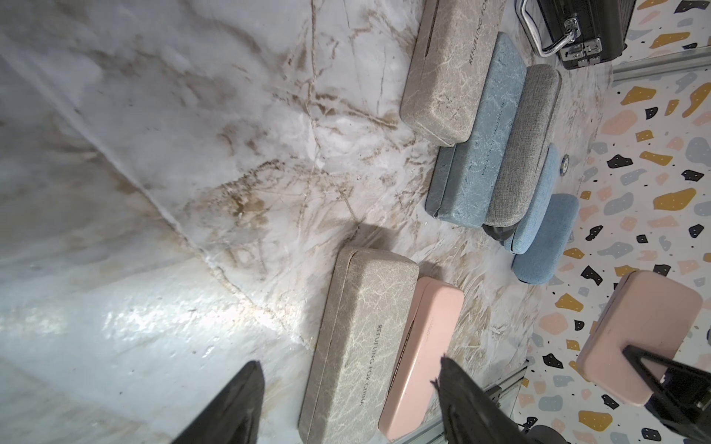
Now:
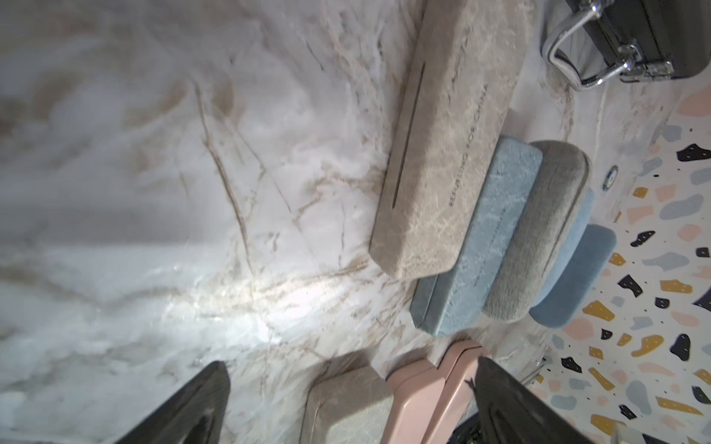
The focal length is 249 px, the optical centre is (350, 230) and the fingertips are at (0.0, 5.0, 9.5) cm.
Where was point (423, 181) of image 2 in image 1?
[454, 19]
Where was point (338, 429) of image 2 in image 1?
[373, 272]
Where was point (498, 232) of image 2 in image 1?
[499, 125]
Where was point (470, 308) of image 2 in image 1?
[479, 200]
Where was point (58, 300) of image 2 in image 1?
out of view
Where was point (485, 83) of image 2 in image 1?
out of view
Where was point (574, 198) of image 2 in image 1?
[554, 101]
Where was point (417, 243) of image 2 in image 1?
[447, 81]
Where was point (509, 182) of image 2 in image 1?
[506, 77]
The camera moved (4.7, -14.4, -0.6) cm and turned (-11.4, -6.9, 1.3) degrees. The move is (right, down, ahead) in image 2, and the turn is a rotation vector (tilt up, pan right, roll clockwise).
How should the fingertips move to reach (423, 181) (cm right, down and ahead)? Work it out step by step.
In image 1: (454, 19)
Lens distortion: small
With the camera's turn undone = (454, 19) rotated by (11.4, 6.9, -1.3) degrees = (515, -110)
Disparity in y = -110 - 181 = -291 px
Pixels from centre = -110 - 230 = -340 px
Depth = (focal length * move down - pixels from centre * move ahead) / disparity = (249 * (-14.4) - (-340) * (-0.6)) / (-291) = (-3585.6 - 204) / (-291) = -3789.6 / (-291) = 13.0 cm
Right of the camera ~ 3.8 cm
Down from the camera ~ -2.4 cm
From the fingertips = (right, down, depth) - fingertips = (3.8, -2.4, 13.0) - (0.0, 5.0, 9.5) = (3.8, -7.4, 3.5) cm
Between the fingers? no
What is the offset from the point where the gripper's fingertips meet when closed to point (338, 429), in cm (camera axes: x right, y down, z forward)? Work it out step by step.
In image 1: (373, 272)
Lens distortion: small
With the camera's turn undone = (373, 272) rotated by (11.4, 6.9, -1.3) degrees = (404, 221)
Disparity in y = 221 - 429 = -208 px
Pixels from centre = 221 - 230 = -9 px
Depth = (focal length * move down - pixels from centre * move ahead) / disparity = (249 * (-14.4) - (-9) * (-0.6)) / (-208) = (-3585.6 - 5.4) / (-208) = -3591 / (-208) = 17.3 cm
Right of the camera ~ -0.8 cm
Down from the camera ~ 12.9 cm
From the fingertips = (right, down, depth) - fingertips = (-0.8, 12.9, 17.3) - (0.0, 5.0, 9.5) = (-0.8, 7.9, 7.8) cm
Between the fingers? no
